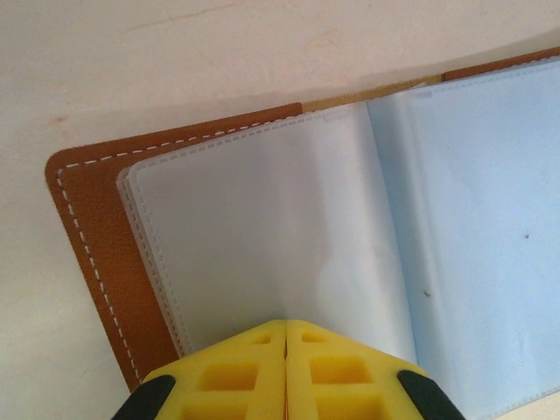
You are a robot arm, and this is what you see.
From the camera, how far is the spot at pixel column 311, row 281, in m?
It's about 0.093 meters away.
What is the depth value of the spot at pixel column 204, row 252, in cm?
The depth is 8.6 centimeters.
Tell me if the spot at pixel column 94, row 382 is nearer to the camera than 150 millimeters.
yes
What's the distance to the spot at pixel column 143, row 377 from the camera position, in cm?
Estimated at 8.9 centimeters.
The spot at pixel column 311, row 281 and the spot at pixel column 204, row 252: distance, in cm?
It's about 3.0 centimeters.
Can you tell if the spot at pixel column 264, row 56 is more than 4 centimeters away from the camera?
yes
